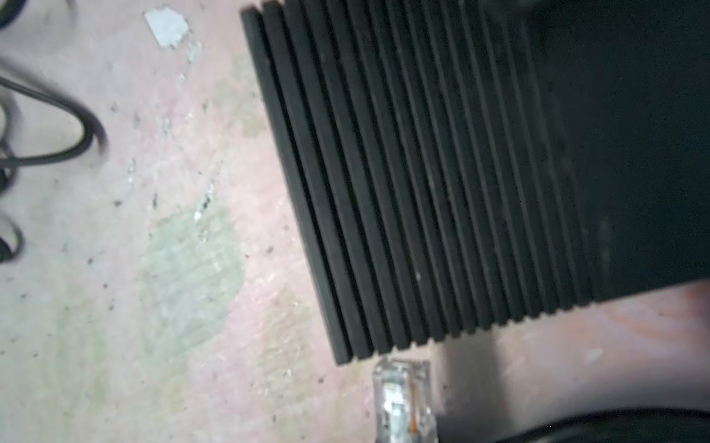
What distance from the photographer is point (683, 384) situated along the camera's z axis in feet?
0.239

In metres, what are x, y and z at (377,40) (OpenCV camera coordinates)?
(0.005, -0.030, 0.063)

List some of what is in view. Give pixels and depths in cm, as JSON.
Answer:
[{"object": "plug", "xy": [405, 416], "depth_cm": 7.1}, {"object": "tabletop", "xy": [122, 349], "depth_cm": 11.4}, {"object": "switch", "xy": [433, 166], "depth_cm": 6.1}]

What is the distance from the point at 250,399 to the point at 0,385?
0.288ft

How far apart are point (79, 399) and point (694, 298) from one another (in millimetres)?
182

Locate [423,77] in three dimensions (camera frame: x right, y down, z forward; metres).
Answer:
(0.013, -0.024, 0.061)

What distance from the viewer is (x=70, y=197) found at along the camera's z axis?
0.377ft

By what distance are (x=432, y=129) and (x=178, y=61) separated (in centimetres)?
7.8

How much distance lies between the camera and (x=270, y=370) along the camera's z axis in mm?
102

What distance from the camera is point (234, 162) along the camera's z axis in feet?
0.331

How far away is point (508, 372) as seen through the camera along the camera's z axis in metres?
0.084

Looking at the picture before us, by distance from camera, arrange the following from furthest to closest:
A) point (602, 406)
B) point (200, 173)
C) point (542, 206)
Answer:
point (200, 173)
point (602, 406)
point (542, 206)

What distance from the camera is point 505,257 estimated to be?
0.058m

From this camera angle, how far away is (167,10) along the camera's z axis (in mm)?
103

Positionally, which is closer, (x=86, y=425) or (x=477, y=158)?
(x=477, y=158)

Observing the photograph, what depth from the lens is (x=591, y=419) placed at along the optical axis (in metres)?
0.077

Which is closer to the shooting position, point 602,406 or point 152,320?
point 602,406

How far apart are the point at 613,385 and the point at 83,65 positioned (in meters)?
0.167
